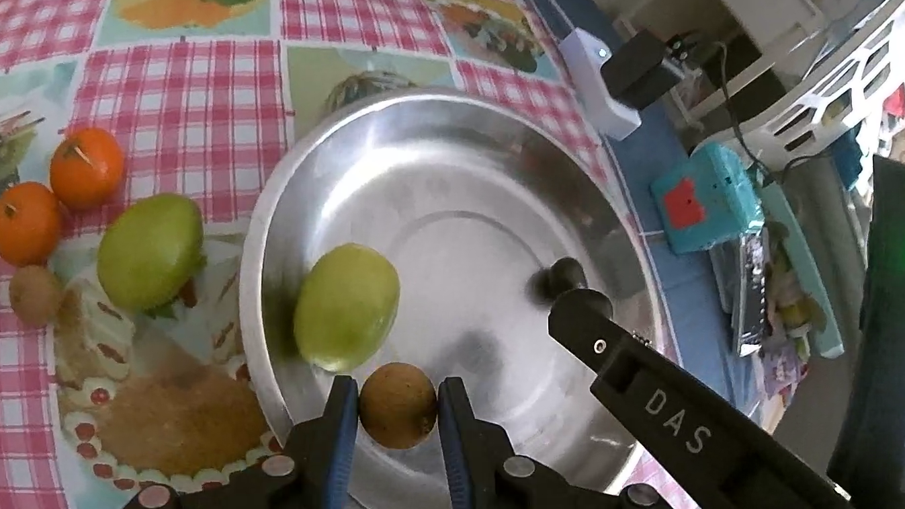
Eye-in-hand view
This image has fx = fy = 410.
Which object, the green fruit near x=350, y=295 or the small brown fruit near x=398, y=401, has more distance to the camera?
green fruit
